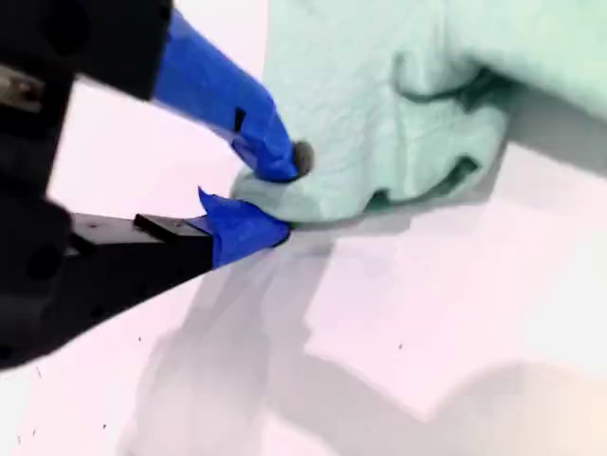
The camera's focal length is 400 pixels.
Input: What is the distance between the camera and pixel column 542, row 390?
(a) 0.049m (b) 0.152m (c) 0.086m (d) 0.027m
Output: (c) 0.086m
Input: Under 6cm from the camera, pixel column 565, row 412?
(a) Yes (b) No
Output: (b) No
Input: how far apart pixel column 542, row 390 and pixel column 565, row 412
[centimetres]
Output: 0.5cm
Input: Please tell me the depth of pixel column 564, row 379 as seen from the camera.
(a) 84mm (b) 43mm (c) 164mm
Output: (a) 84mm
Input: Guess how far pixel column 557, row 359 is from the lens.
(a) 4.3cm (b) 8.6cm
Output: (b) 8.6cm
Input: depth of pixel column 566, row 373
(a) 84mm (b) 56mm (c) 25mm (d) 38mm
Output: (a) 84mm
